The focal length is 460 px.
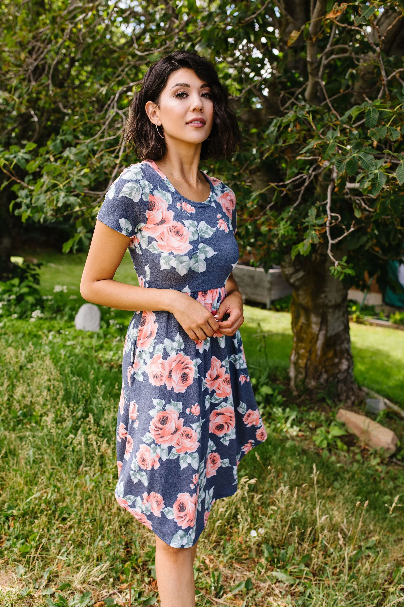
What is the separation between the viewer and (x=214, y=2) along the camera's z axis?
13.7 ft

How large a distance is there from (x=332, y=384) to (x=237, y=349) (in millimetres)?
2739

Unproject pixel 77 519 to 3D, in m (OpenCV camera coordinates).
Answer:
(-0.59, 1.02, 2.19)

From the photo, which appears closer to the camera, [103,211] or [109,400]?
[103,211]

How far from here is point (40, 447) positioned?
2.73 meters

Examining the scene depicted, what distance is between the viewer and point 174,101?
5.05 feet

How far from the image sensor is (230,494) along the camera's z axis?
5.75 ft

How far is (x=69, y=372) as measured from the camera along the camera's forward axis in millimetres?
3531

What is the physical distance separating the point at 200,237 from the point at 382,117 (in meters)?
1.27

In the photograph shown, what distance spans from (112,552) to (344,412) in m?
2.43

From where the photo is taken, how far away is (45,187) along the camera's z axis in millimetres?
2803

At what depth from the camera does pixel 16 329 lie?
5383 mm

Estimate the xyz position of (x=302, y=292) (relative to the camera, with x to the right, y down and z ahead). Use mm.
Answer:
(875, -94, 4055)

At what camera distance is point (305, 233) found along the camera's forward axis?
236cm

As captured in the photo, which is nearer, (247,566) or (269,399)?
(247,566)

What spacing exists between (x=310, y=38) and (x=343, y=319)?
7.79ft

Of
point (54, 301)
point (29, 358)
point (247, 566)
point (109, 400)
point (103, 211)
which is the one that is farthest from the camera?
point (54, 301)

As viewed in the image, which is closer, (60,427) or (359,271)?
(60,427)

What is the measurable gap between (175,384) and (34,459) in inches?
62.5

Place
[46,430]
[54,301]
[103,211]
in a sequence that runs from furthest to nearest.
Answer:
[54,301], [46,430], [103,211]

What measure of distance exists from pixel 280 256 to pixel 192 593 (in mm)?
2426

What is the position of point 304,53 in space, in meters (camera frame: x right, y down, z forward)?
(0.77, -1.89, 3.52)

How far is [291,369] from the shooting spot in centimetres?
437
